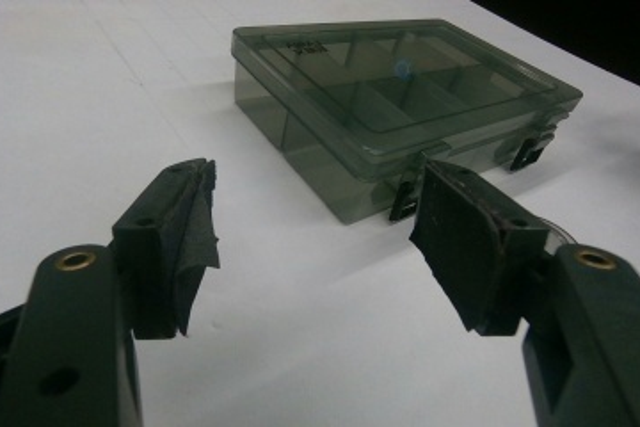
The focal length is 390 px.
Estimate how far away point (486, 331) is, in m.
0.083
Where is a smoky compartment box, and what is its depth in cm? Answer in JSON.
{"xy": [372, 96], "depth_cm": 20.9}
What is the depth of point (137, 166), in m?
0.201
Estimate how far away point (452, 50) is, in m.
0.300
